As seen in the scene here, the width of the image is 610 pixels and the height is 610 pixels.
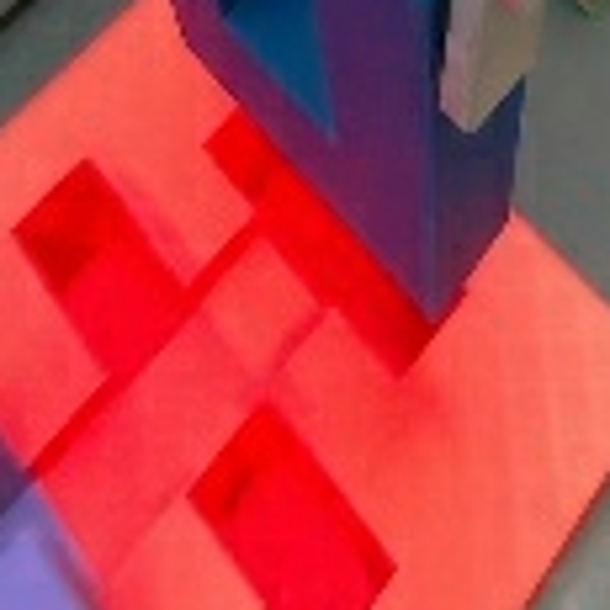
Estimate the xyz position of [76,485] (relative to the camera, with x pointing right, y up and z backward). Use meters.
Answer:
(-0.076, -0.044, -0.289)

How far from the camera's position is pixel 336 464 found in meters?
0.27

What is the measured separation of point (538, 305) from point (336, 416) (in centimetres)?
7.5

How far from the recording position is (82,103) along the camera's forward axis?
1.081ft

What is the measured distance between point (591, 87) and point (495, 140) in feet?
0.72

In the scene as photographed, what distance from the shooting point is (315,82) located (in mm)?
208

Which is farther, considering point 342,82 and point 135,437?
point 135,437

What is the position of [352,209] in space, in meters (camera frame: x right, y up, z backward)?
(0.013, 0.019, -0.216)

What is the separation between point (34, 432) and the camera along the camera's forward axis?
0.941 feet

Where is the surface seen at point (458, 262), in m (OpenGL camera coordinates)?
(0.038, 0.008, -0.206)

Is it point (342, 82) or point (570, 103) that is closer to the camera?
point (342, 82)

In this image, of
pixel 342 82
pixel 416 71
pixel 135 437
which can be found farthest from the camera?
pixel 135 437

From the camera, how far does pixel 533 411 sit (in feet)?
0.89

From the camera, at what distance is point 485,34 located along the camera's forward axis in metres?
0.12

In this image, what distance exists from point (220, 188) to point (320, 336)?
2.37 inches

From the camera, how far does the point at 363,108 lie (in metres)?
0.17

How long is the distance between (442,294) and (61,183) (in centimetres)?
17.2

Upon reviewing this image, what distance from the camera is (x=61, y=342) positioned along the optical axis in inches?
11.67

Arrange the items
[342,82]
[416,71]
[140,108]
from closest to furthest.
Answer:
1. [416,71]
2. [342,82]
3. [140,108]

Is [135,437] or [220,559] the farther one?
[135,437]

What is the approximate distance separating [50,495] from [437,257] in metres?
0.16

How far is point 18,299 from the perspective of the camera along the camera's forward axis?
0.30m

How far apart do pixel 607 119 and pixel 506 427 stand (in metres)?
0.15
